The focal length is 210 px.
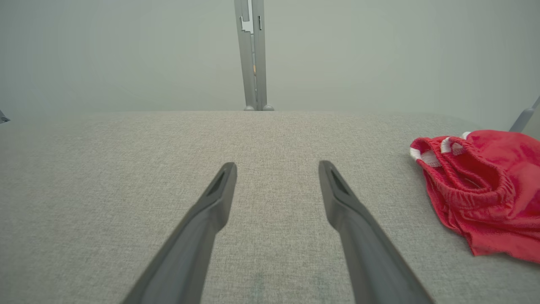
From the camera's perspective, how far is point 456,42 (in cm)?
57.1

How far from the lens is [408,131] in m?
0.328

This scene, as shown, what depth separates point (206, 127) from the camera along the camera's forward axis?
1.129 ft

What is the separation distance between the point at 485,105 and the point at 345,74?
1.674ft

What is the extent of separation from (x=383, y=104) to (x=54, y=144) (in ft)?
2.740

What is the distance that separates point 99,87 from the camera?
2.260ft

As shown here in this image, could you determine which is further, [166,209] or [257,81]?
[257,81]

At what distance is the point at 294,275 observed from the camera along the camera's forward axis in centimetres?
16.0

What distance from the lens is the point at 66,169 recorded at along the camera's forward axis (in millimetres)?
262

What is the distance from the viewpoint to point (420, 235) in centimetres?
18.2

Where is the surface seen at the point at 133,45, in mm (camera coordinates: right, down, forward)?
(-406, -318, 609)

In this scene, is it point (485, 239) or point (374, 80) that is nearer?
point (485, 239)

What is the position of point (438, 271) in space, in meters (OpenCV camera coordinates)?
(0.135, 0.096, 0.159)

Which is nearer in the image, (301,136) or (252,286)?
(252,286)

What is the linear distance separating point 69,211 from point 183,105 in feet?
1.843

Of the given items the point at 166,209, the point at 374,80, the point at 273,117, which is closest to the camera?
the point at 166,209

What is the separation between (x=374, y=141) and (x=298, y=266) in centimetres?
21.5

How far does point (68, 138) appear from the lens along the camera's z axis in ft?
1.075

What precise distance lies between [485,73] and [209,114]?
839mm

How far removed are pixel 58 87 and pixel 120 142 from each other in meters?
0.670

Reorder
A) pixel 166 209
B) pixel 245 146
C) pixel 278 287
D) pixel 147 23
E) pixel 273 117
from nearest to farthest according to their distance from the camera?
pixel 278 287, pixel 166 209, pixel 245 146, pixel 273 117, pixel 147 23

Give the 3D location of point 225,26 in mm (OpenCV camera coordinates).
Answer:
(-122, -350, 576)

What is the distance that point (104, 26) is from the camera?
581mm
